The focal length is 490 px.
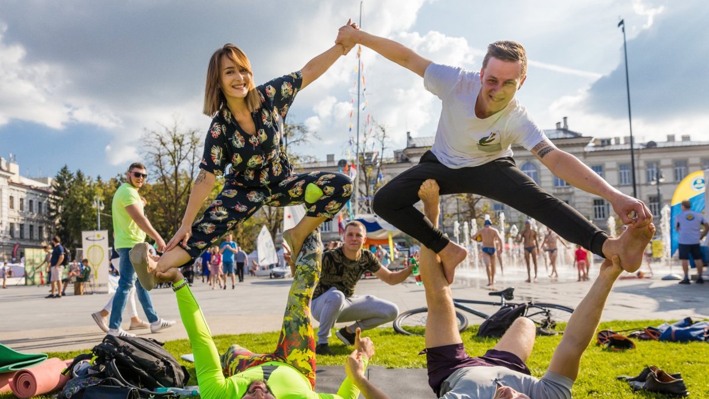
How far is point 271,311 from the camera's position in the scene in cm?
964

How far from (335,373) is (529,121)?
2.80m

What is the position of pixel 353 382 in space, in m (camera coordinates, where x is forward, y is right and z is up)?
(3.03, -0.01, -1.14)

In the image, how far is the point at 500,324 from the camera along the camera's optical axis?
6.10 meters

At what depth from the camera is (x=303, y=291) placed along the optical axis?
3.46m

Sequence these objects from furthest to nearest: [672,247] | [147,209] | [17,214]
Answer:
[17,214] > [147,209] > [672,247]

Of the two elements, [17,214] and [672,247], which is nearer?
[672,247]

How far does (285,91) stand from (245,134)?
22.7 inches

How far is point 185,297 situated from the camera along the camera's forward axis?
2.97 meters

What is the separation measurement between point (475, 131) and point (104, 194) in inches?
2389

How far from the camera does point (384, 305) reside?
6039 mm

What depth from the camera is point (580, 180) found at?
122 inches

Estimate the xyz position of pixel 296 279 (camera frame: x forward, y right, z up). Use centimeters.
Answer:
(357, -42, -58)

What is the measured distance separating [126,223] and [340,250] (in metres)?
2.82

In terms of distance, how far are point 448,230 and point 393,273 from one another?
159 ft

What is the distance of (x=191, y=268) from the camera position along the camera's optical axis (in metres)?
24.6

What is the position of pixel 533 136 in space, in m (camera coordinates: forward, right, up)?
(3.42, 1.26, 0.44)

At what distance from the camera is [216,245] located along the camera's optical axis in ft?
152

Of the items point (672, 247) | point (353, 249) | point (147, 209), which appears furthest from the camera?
point (147, 209)

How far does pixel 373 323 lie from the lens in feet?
19.9

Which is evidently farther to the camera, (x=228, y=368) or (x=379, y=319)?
(x=379, y=319)

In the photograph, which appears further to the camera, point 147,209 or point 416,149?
point 416,149

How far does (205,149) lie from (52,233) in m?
81.2
